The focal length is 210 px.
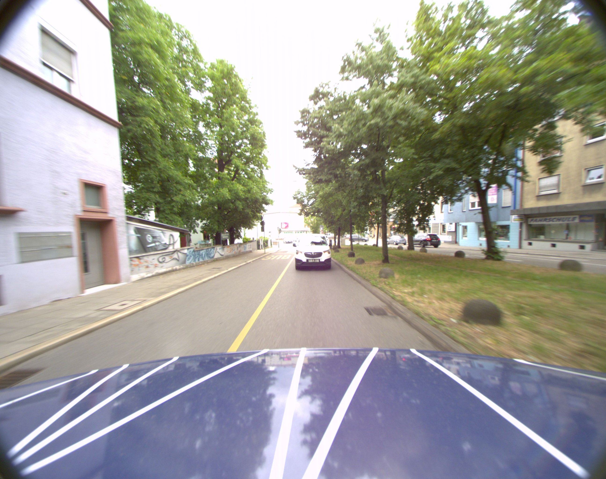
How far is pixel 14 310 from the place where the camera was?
4.76 meters

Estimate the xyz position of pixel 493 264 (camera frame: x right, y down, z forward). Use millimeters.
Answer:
(7261, 875, 8177)

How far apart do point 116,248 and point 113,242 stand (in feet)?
0.86

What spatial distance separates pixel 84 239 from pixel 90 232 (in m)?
0.29

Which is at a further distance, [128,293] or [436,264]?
[436,264]

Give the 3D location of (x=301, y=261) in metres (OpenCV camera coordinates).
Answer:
(-0.14, 1.00, 10.87)

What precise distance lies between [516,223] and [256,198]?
73.6ft

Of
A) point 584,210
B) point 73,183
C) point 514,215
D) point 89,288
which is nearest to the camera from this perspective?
point 73,183

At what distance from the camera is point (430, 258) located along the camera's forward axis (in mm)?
11193

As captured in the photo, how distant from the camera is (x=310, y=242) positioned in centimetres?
1334

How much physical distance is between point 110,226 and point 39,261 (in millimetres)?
2134

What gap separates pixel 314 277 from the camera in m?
8.11

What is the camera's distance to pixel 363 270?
8372 mm

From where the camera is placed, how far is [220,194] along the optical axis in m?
14.4

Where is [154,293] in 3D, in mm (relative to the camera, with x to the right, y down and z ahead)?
(-4734, 1644, 6745)

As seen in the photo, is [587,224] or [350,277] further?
[587,224]

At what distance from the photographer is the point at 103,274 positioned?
23.5 ft

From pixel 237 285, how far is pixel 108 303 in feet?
11.8

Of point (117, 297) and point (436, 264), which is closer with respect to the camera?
point (117, 297)

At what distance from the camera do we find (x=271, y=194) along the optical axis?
2023 centimetres

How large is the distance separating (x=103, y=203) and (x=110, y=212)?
336 mm

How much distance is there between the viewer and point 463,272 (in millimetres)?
7050

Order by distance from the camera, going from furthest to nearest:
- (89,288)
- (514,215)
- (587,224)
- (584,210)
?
(514,215), (587,224), (584,210), (89,288)
